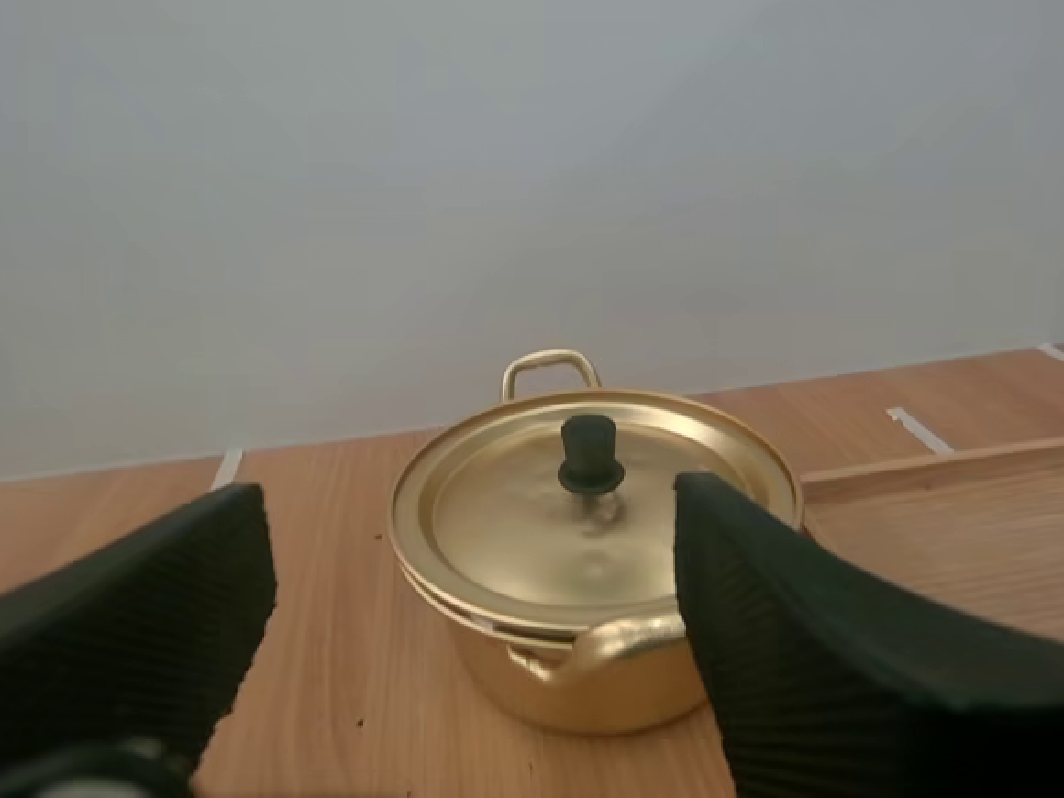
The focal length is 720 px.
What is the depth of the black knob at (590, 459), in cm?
29.3
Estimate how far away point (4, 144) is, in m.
0.396
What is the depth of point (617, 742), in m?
0.272
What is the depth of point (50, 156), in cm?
40.2
